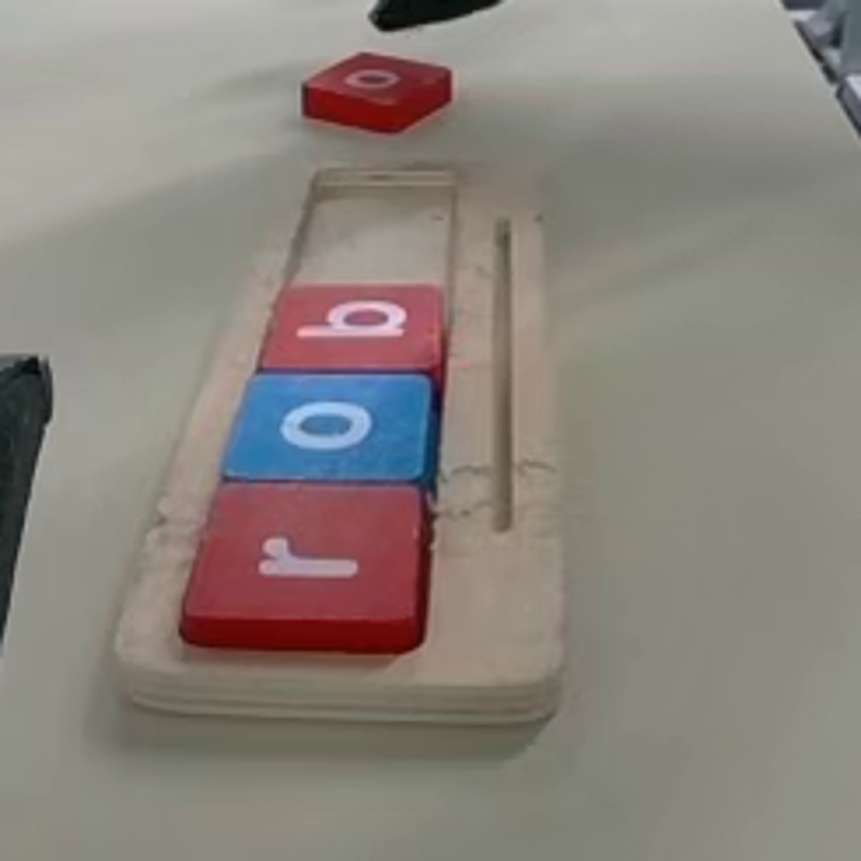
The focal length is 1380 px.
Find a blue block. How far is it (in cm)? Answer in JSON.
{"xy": [302, 425], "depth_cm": 22.1}
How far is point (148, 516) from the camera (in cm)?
22.2
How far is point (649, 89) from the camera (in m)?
0.375
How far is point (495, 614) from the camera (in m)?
0.187
